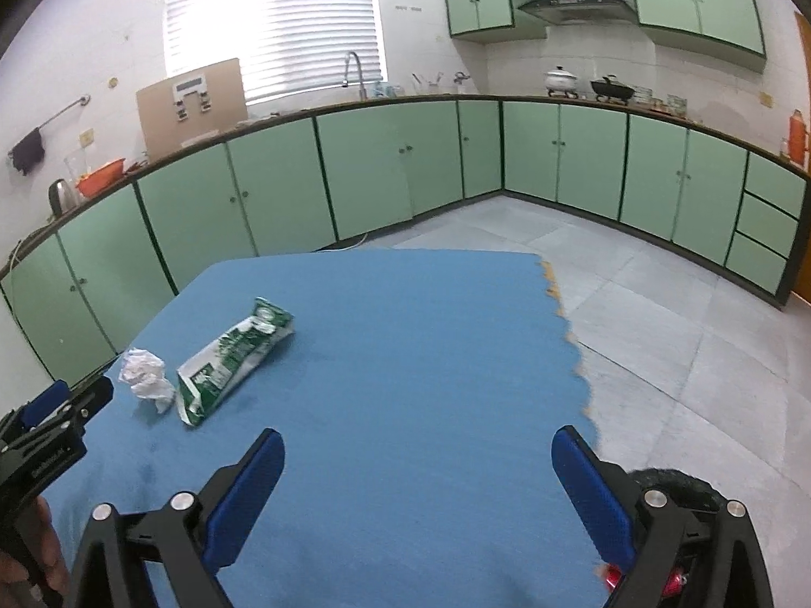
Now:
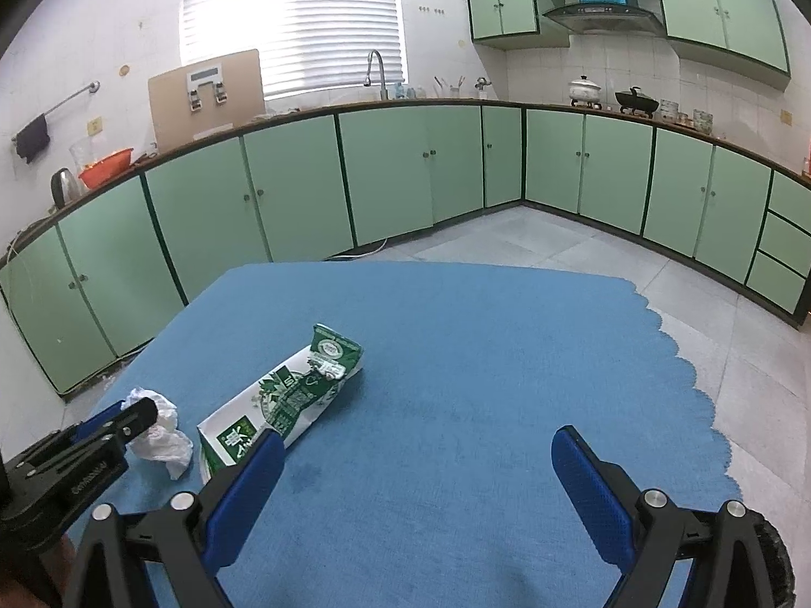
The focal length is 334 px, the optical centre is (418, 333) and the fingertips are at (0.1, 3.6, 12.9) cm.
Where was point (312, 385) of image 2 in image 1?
[252, 339]
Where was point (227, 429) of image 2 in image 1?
[196, 372]
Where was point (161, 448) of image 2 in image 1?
[154, 389]
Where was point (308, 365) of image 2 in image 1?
[250, 324]
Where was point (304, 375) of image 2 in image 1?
[247, 331]
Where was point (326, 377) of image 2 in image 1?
[261, 332]
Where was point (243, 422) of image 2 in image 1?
[207, 367]
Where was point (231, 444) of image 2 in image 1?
[199, 382]
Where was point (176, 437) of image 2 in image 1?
[163, 382]
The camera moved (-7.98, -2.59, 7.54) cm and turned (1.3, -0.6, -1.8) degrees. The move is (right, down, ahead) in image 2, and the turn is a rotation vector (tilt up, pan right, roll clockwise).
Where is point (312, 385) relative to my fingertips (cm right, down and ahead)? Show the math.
In image 1: (252, 339)
Lens distortion: too large to triangulate
Depth by eye ≈ 19.8 cm
Right of the camera ≈ -6.6 cm
Down from the camera ≈ 3.2 cm
Offset = (right, down, depth) - fingertips = (-6.6, 3.2, 19.8) - (0.1, 3.6, 12.9) = (-6.7, -0.4, 6.9) cm
Between the fingers? no
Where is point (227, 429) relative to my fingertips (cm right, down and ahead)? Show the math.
In image 1: (196, 372)
Lens distortion: too large to triangulate
Depth by eye ≈ 17.7 cm
Right of the camera ≈ -12.0 cm
Down from the camera ≈ 6.0 cm
Offset = (right, down, depth) - fingertips = (-12.0, 6.0, 17.7) - (0.1, 3.6, 12.9) = (-12.1, 2.4, 4.8) cm
Between the fingers? no
